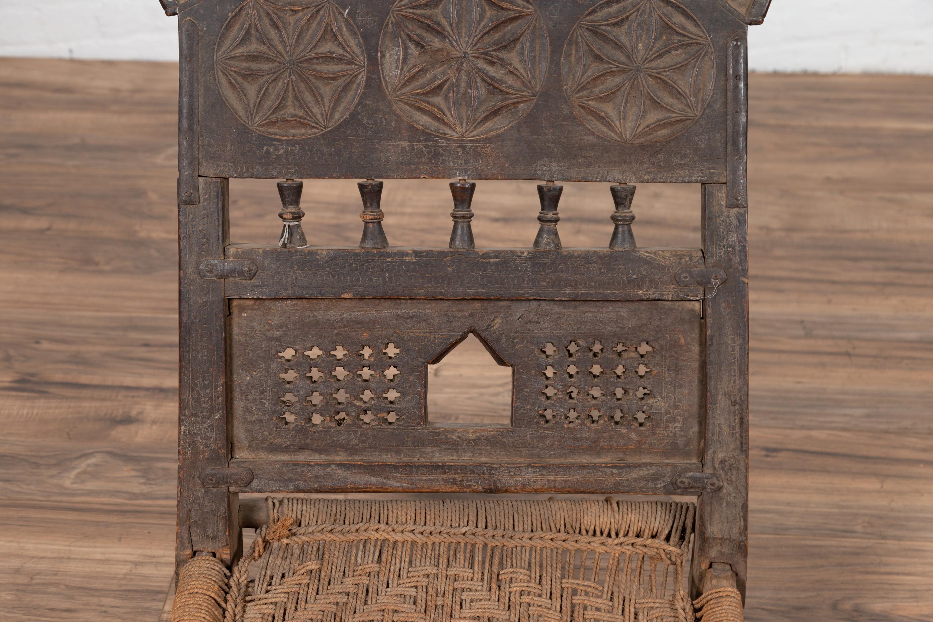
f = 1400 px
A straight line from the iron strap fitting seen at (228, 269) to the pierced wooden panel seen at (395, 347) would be 0.159 m long.
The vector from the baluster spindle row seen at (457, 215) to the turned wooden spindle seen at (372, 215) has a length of 0.072 m.
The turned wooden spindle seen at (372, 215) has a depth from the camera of 1.193 m.
